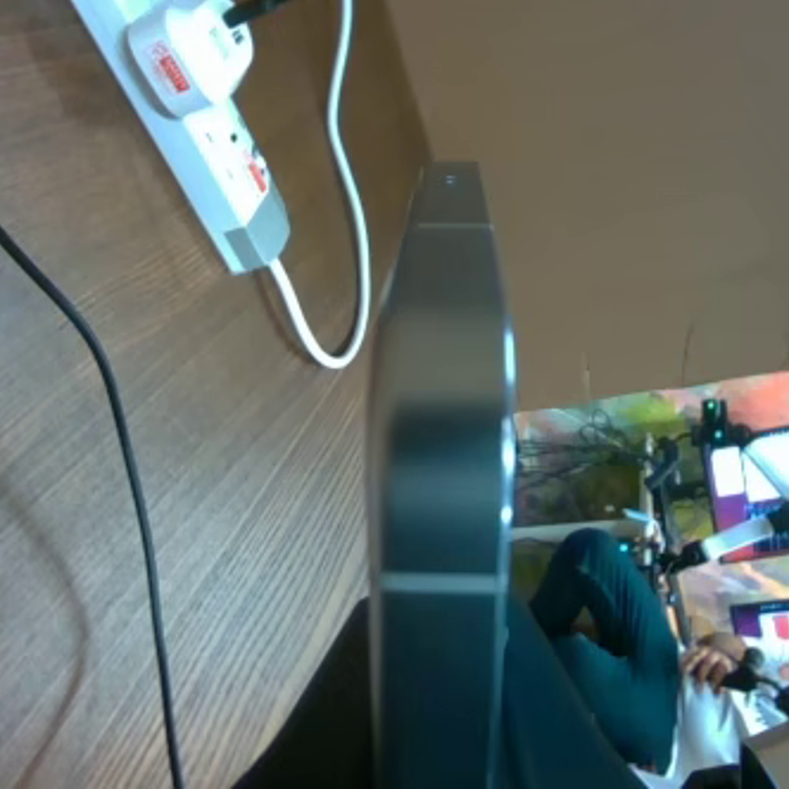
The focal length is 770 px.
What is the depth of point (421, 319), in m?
0.062
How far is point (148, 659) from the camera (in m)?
0.359
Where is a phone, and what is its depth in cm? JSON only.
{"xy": [443, 457], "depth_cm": 5.6}
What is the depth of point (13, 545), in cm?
30.0
